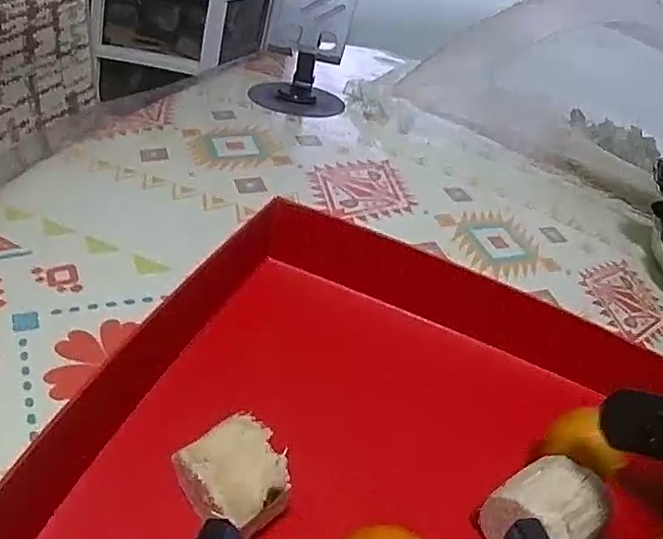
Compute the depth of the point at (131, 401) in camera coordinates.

The depth is 7.5 inches.

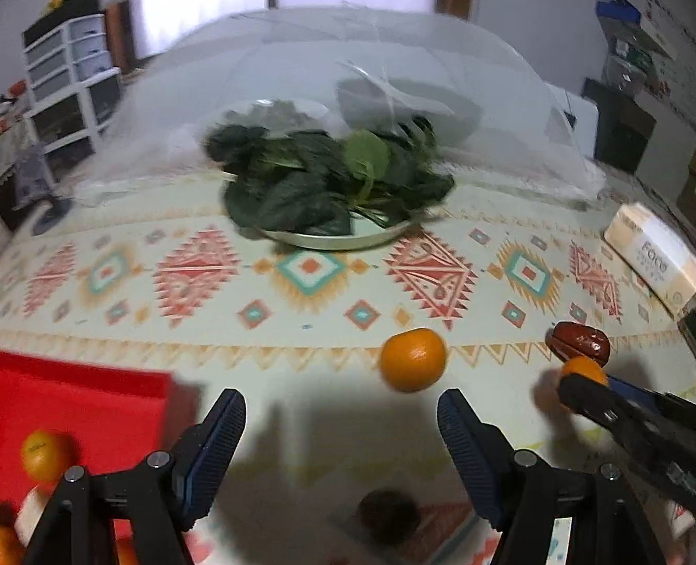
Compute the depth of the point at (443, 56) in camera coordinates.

The depth is 12.9 inches.

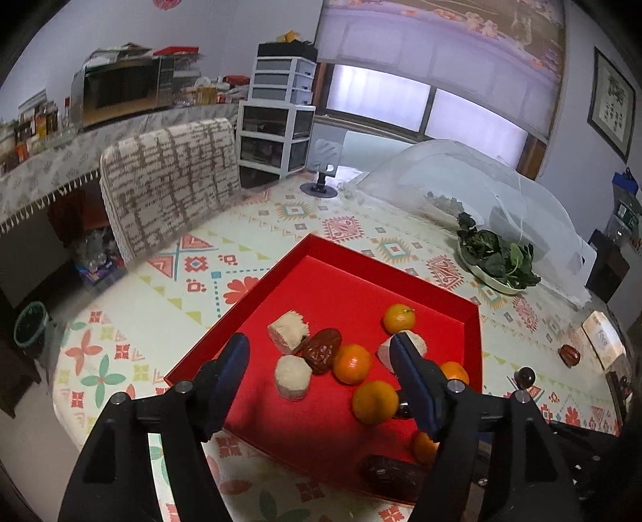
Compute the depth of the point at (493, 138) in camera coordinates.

The depth is 43.7 inches.

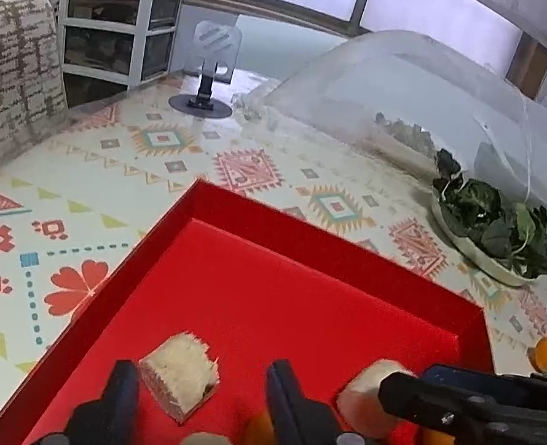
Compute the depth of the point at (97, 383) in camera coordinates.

The depth is 5.9 inches.

